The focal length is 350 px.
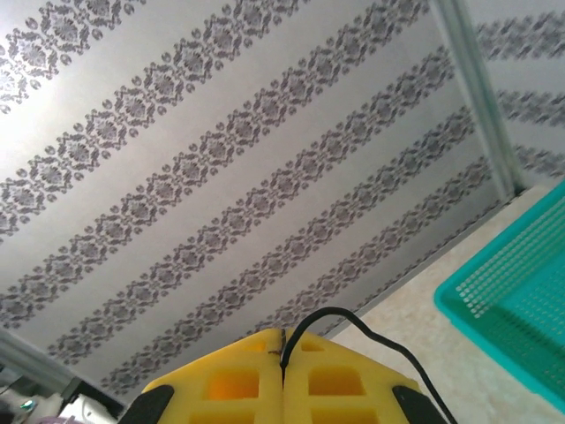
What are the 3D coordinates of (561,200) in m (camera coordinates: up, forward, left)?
(0.025, 0.589, -0.479)

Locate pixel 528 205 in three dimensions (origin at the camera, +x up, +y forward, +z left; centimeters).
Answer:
(2.2, 73.2, -52.3)

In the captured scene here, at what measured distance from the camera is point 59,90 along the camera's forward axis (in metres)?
0.523

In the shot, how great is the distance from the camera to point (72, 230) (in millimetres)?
609

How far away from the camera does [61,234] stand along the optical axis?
60.6 cm

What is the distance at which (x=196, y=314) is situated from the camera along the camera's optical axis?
2.433 ft

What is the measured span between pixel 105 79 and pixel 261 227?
37.0 centimetres

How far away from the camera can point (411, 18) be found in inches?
24.18

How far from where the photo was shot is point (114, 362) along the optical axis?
2.417 feet

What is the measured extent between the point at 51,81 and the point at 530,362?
839mm

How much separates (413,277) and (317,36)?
0.528 metres

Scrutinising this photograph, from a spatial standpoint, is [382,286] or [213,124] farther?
[382,286]

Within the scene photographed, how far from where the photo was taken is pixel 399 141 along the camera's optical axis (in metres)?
0.705

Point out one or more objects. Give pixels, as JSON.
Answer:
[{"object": "black cable", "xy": [354, 320]}]

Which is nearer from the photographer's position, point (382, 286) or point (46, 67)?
point (46, 67)

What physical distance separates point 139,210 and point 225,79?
276 mm

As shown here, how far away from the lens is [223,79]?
576 millimetres

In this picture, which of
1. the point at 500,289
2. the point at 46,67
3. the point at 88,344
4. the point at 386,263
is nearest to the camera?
the point at 46,67
